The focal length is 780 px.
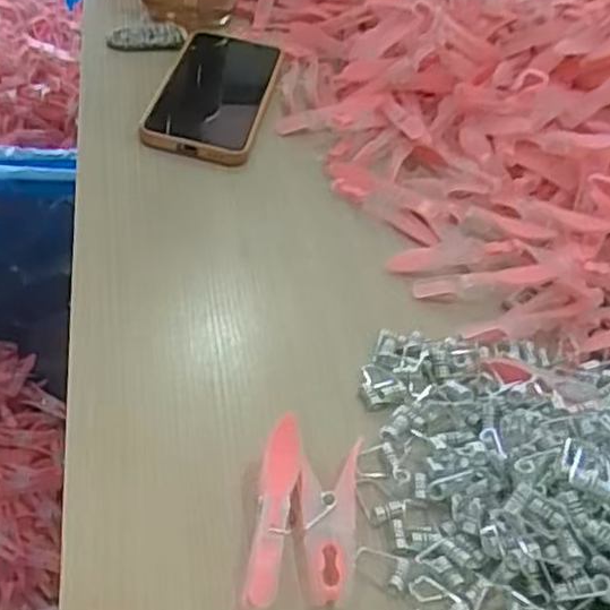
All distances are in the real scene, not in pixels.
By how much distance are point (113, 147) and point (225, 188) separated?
0.269ft

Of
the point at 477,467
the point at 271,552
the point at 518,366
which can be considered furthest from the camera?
the point at 518,366

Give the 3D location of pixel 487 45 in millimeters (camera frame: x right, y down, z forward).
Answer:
(125, -187, 606)

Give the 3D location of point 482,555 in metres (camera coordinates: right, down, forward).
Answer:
(0.071, 0.105, 0.342)

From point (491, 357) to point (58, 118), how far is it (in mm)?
918

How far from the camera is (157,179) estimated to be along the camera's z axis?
536 mm

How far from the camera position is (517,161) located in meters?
0.55

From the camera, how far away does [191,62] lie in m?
0.65

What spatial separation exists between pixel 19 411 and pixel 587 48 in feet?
2.54

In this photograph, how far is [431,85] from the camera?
599 millimetres

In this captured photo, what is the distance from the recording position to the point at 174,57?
0.61 metres

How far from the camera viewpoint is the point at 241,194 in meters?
0.55

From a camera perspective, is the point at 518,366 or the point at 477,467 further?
the point at 518,366

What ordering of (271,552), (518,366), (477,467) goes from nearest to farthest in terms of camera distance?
(271,552), (477,467), (518,366)

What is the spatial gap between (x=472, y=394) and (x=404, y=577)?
108mm

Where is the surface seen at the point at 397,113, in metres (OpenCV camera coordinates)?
(0.059, -0.131, 0.562)

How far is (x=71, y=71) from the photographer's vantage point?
119.8 centimetres

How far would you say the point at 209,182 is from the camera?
538 millimetres

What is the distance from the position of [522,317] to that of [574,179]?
132 millimetres

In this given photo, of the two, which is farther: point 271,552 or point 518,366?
point 518,366

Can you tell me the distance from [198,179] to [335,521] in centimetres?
28.0

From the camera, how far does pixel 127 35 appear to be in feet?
1.96
